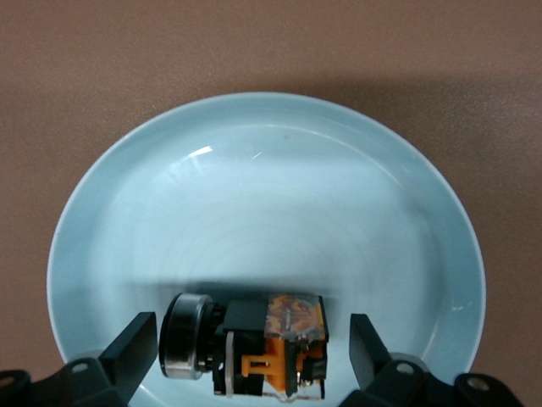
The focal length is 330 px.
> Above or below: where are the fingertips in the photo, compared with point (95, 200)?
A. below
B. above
A
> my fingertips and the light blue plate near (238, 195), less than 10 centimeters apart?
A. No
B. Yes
B
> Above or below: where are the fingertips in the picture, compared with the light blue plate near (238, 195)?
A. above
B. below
B
